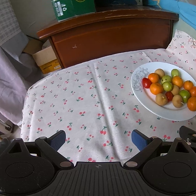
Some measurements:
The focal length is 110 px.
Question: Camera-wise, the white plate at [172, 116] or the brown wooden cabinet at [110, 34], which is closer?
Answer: white plate

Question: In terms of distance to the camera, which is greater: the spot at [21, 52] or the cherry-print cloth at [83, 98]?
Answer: spot at [21, 52]

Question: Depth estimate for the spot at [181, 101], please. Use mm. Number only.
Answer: 197

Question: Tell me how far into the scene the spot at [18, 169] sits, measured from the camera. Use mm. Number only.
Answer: 43

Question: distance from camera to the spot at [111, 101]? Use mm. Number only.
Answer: 262

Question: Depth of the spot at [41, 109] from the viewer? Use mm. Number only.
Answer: 289

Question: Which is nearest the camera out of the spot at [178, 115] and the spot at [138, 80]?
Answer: spot at [178, 115]

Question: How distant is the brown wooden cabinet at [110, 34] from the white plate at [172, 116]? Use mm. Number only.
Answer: 298

